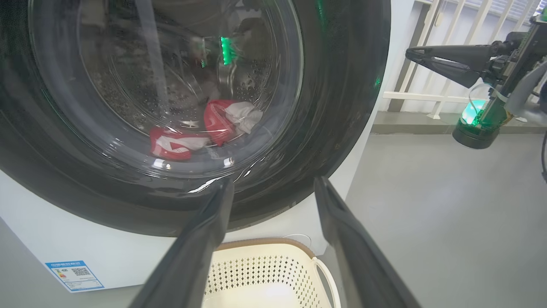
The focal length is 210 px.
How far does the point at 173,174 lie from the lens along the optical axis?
34.8 cm

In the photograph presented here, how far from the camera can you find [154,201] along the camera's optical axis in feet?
1.047

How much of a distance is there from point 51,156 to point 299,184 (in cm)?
33.6

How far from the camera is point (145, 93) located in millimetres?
344

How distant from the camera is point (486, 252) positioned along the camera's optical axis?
2.167 feet

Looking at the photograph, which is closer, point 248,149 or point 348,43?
point 348,43

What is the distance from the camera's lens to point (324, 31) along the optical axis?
23.6cm

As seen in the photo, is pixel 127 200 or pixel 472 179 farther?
pixel 472 179

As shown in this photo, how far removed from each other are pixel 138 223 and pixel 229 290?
0.298 meters

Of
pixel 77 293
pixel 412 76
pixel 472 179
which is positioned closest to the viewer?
pixel 77 293

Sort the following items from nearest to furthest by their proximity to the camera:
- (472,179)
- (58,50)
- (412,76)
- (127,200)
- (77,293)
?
1. (58,50)
2. (127,200)
3. (77,293)
4. (472,179)
5. (412,76)

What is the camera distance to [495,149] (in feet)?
4.450

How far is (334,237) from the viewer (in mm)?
75

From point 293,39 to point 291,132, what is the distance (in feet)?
0.420

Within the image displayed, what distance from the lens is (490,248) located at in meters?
0.673

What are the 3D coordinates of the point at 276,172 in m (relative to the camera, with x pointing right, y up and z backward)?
(0.004, -0.012, -0.337)

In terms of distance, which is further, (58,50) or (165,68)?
(165,68)

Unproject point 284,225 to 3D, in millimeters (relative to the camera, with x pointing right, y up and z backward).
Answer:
(23, -135, -463)

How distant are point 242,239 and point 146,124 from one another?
0.983 ft

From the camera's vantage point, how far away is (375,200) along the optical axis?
0.853 meters

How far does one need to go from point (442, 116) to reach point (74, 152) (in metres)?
1.942

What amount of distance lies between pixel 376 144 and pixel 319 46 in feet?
3.976

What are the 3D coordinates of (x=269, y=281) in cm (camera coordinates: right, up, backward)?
(-1.1, -29.0, -51.4)
